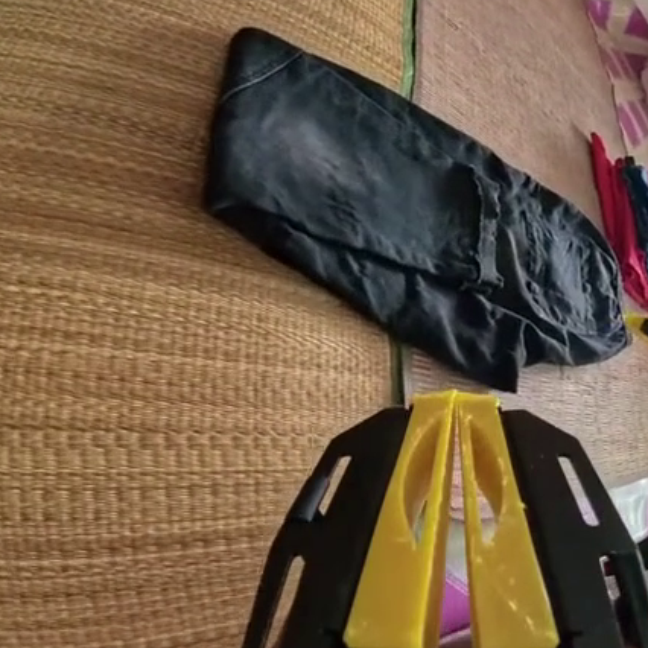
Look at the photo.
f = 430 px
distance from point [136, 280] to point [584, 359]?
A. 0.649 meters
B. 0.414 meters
A.
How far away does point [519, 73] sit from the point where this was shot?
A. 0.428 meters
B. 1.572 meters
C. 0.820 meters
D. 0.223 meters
C.
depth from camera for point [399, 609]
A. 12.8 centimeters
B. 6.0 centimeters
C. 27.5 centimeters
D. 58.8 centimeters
B.
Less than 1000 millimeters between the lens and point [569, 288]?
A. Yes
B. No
A.
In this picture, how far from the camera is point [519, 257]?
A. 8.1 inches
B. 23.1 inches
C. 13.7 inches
B.
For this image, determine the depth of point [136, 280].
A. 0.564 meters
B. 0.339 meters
B.
